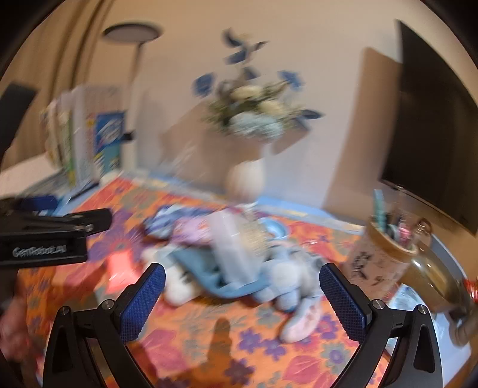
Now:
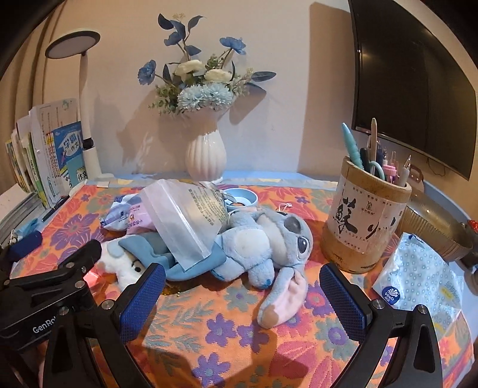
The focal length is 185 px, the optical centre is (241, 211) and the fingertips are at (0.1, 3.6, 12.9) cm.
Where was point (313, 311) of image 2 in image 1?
[321, 335]
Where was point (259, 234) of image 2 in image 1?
[292, 270]
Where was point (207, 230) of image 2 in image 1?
[256, 261]
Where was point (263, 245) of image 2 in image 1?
[294, 279]
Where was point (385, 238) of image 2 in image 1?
[387, 287]
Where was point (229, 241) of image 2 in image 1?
[267, 270]
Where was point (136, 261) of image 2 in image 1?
[186, 274]
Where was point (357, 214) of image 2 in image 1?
[369, 265]
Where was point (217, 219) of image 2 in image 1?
[262, 252]
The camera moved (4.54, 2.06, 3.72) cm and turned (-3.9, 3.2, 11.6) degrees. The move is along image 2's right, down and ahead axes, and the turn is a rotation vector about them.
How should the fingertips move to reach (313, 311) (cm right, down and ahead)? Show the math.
Same point in image 1: (321, 335)
Lens distortion: too large to triangulate
Depth by eye ≈ 15.3 cm
Right of the camera ≈ 7.2 cm
Down from the camera ≈ 9.9 cm
Offset = (right, down, depth) − fingertips = (7.2, 9.9, 15.3) − (0.1, 3.6, 12.9) = (7.1, 6.3, 2.4) cm
Between the fingers? no
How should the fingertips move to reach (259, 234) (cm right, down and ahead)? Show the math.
Same point in image 1: (292, 270)
Lens distortion: too large to triangulate
Depth by eye ≈ 18.7 cm
Right of the camera = (x − centre x) × depth / focal length = (259 − 241) × 18.7 / 185 = 1.8 cm
Down from the camera = (y − centre y) × depth / focal length = (234 − 211) × 18.7 / 185 = 2.3 cm
Offset = (right, down, depth) − fingertips = (1.8, 2.3, 18.7) − (0.1, 3.6, 12.9) = (1.7, -1.3, 5.8) cm
Between the fingers? no
